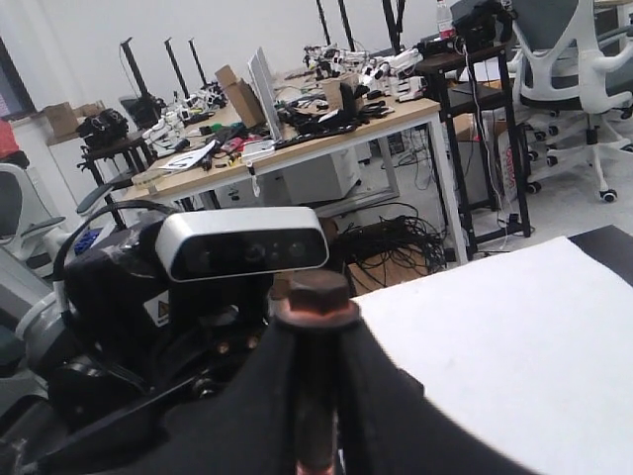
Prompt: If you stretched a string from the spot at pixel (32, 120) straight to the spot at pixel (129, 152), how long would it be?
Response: 86.1 inches

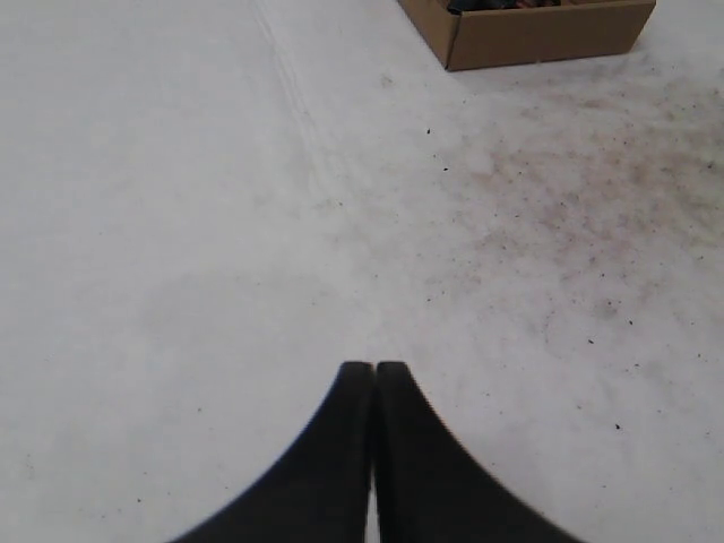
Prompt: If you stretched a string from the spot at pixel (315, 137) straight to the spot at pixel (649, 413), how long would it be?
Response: 8.5 inches

